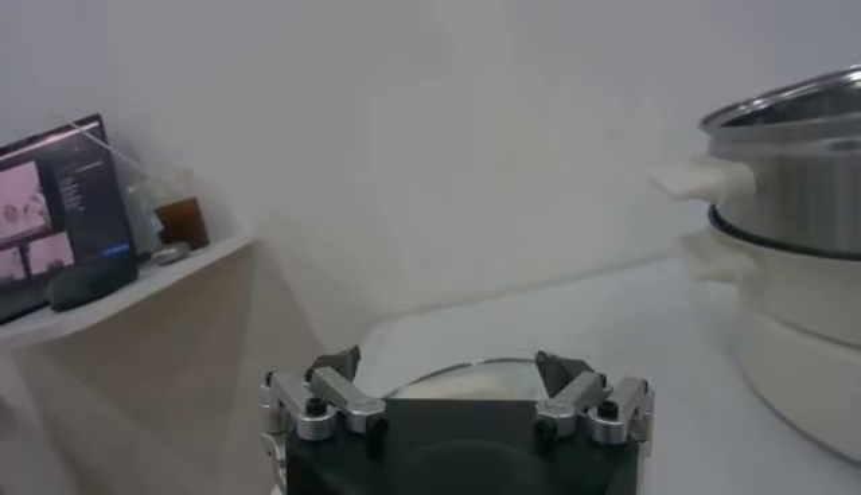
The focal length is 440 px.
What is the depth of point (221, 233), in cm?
77.2
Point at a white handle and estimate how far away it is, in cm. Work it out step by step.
Location: (716, 264)
Endpoints: (703, 280), (725, 246)
Apparent size = sqrt((725 - 703)^2 + (280 - 246)^2) = 40 px
True size ≈ 3.0 cm
Depth = focal length * true size / apparent size = 440 * 3.0 / 40 = 33.0 cm
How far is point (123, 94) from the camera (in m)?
0.740
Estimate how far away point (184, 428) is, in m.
0.911
